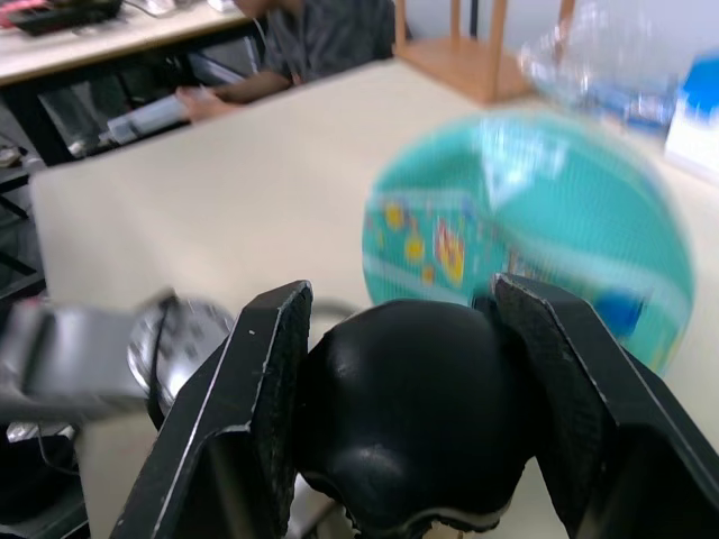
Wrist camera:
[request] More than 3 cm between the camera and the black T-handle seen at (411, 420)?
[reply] yep
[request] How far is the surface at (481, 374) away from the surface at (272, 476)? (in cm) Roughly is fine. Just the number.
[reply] 4
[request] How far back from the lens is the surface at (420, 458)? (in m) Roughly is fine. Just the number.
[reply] 0.07
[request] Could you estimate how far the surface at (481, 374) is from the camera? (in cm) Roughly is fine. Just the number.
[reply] 7
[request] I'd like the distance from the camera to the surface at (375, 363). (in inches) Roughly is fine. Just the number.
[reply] 3
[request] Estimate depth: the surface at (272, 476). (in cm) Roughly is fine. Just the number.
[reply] 6
